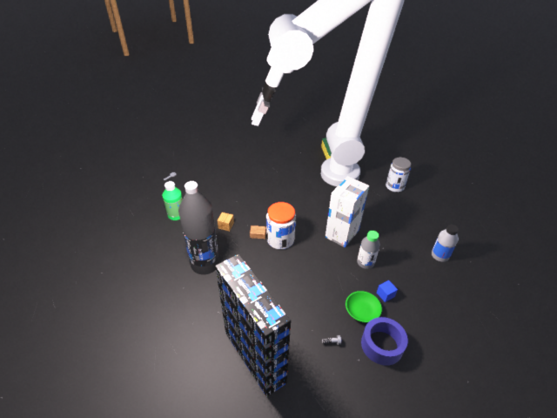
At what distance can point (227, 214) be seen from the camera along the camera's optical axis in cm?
130.9

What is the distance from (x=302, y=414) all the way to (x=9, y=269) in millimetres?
946

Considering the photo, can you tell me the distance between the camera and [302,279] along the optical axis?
118.2 cm

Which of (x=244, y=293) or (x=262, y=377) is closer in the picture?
(x=244, y=293)

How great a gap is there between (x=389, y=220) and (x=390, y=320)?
407mm

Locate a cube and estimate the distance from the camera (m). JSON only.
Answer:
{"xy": [225, 221], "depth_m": 1.286}

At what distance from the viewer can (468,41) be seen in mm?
2396

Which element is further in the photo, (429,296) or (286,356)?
(429,296)

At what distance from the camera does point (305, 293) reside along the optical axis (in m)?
1.146

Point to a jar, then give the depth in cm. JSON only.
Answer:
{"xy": [399, 174], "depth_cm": 139.5}

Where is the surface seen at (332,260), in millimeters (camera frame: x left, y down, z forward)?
(-162, 156, 1232)

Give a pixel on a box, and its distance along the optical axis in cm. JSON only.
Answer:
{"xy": [345, 211], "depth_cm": 117.2}

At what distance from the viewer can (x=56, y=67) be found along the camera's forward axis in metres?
2.132

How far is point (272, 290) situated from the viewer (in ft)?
3.780

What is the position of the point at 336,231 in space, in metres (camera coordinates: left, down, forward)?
(-0.177, 0.068, 1.248)

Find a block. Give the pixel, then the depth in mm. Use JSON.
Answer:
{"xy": [258, 232], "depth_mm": 1279}

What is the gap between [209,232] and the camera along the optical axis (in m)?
1.079

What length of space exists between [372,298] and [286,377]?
1.090 ft

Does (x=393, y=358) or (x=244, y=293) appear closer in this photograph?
(x=244, y=293)

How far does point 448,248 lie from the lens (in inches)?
47.00

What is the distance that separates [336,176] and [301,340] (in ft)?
2.081
